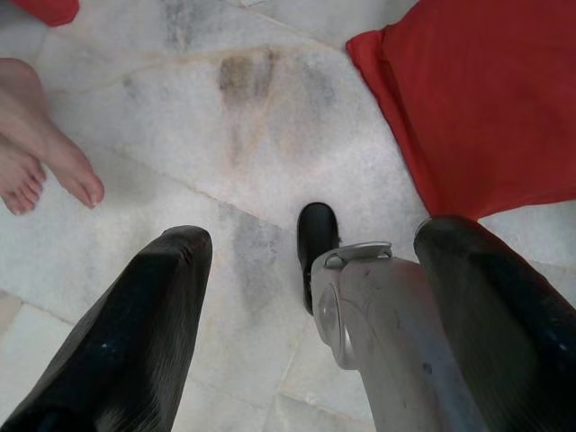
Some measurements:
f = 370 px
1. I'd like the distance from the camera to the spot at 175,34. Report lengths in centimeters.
~61.7cm
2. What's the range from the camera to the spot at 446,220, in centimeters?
~9.6cm
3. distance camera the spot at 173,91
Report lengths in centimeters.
~61.9cm
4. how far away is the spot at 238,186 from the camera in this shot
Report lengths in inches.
~24.4in
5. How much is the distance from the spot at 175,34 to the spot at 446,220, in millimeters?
~651mm
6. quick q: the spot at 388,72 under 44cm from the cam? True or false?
false
